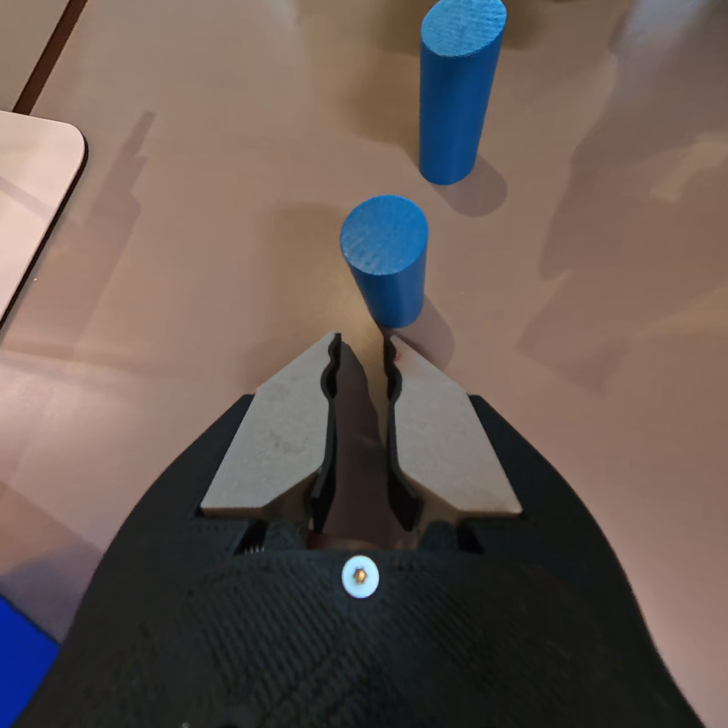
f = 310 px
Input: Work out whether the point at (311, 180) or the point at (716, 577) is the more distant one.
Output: The point at (311, 180)
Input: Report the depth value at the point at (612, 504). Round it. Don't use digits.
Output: Thirteen centimetres
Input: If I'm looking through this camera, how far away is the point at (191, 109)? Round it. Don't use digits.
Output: Twenty-one centimetres
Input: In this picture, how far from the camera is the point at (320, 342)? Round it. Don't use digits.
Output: Twelve centimetres
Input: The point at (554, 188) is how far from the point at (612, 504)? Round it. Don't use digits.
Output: Fifteen centimetres
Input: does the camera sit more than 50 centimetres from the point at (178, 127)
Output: No
